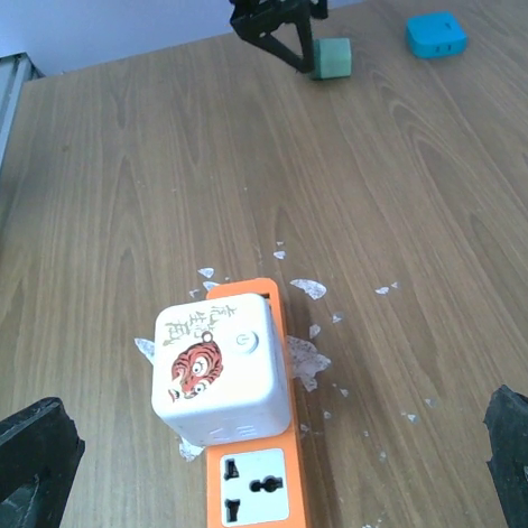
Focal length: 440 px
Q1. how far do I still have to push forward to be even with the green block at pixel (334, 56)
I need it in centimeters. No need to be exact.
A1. Roughly 44 cm

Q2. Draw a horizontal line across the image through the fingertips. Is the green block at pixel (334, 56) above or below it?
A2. Above

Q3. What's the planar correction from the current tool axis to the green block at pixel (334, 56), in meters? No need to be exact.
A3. Right: 0.06 m; up: 0.07 m

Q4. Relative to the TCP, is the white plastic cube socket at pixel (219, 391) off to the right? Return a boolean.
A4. False

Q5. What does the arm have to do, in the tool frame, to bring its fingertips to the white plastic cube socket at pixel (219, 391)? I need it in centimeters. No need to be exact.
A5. Left: 3 cm; down: 6 cm; forward: 8 cm

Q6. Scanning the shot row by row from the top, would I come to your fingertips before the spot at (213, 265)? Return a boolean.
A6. False

